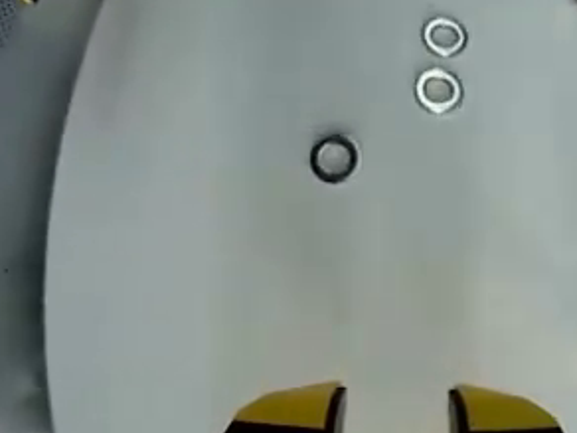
**the washers at (x=437, y=91) or the spot at (x=85, y=240) nearer to camera
Tell me briefly.**
The washers at (x=437, y=91), it seems.

**the spot at (x=493, y=327) or the spot at (x=247, y=93) nearer to camera
Tell me briefly.**
The spot at (x=493, y=327), it seems.

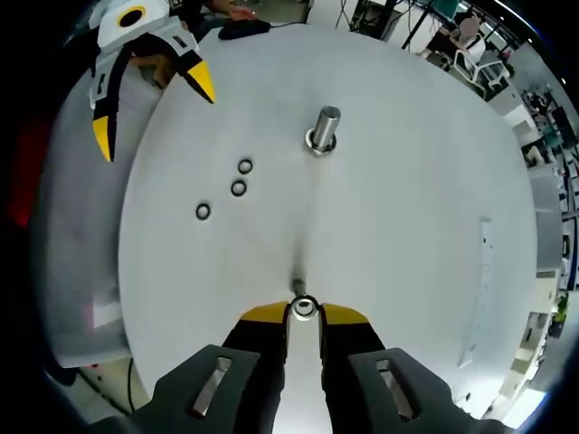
**the small washer at (x=303, y=307) or the spot at (x=392, y=347) nearer to camera
Tell me briefly.**
The small washer at (x=303, y=307), it seems.

**the spot at (x=430, y=140) or the spot at (x=424, y=316) nearer to camera
Tell me briefly.**
The spot at (x=424, y=316), it seems.

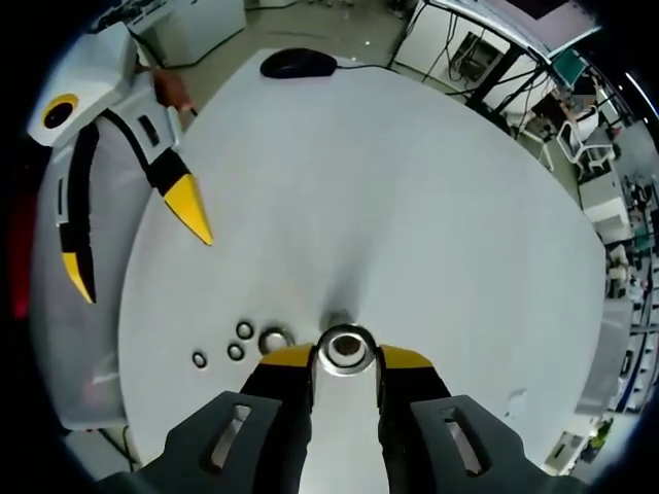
**the spot at (x=374, y=68) or the spot at (x=312, y=287) nearer to camera
Tell me briefly.**
The spot at (x=312, y=287), it seems.

**the spot at (x=284, y=67) or the spot at (x=327, y=363) nearer to camera
Tell me briefly.**
The spot at (x=327, y=363), it seems.

